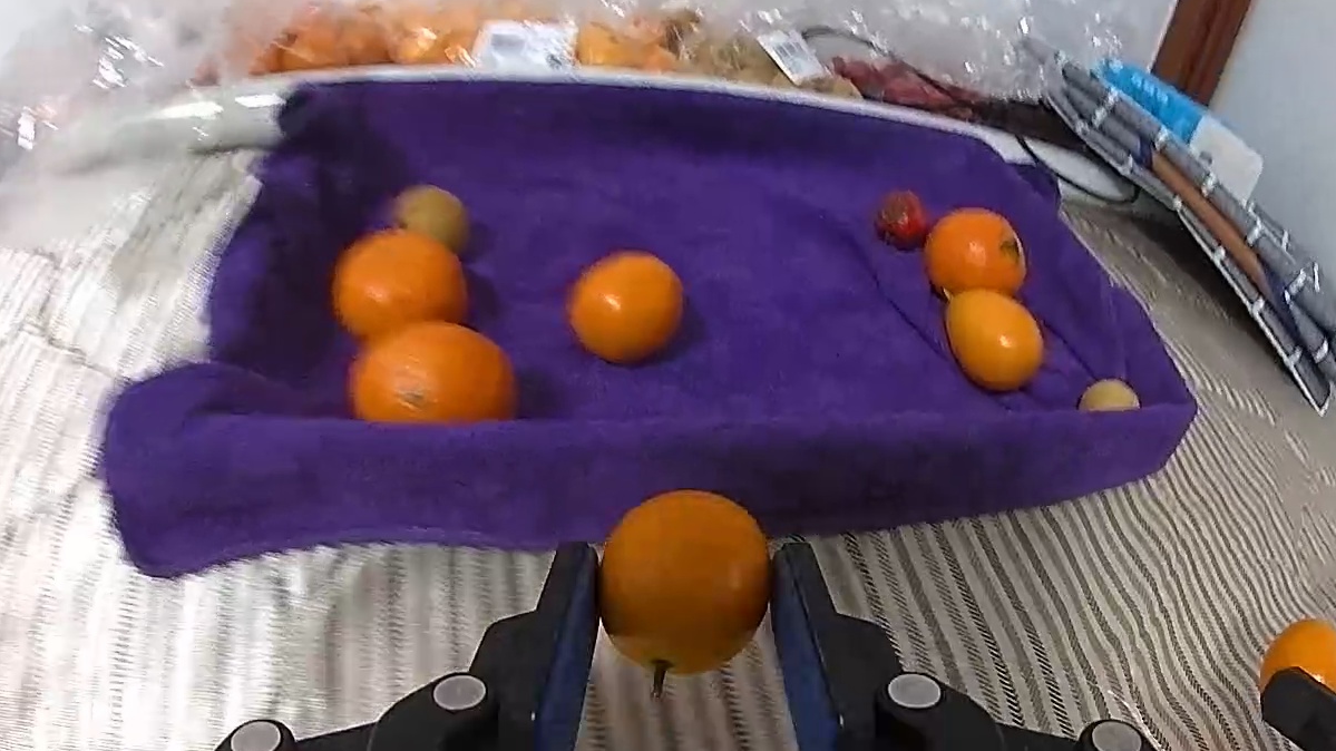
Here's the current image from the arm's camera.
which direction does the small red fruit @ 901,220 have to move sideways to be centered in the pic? Left.
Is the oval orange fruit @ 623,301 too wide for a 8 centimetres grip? No.
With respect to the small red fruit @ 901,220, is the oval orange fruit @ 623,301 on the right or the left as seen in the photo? Left.
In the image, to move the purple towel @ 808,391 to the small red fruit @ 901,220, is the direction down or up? Up.
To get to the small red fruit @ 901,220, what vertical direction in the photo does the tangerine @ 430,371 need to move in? Up.
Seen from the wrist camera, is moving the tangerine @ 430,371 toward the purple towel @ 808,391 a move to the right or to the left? Right.
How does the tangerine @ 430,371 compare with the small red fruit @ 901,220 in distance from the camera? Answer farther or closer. Closer.
